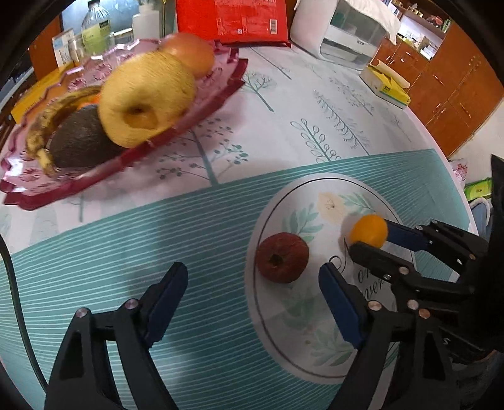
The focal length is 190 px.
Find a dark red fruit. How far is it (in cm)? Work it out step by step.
Pixel: (282, 255)
Endpoints: (267, 279), (296, 235)
Size in the image = √((296 − 267)² + (279 − 235)²) = 53 px
Real size ≈ 3.4 cm
Distance from the camera = focal length × real size ÷ size in the image = 190 × 3.4 ÷ 53 = 12.2 cm
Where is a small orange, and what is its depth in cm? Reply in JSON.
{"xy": [370, 229], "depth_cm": 13.0}
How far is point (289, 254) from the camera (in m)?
0.115
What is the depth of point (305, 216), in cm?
16.2
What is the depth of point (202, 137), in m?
0.178
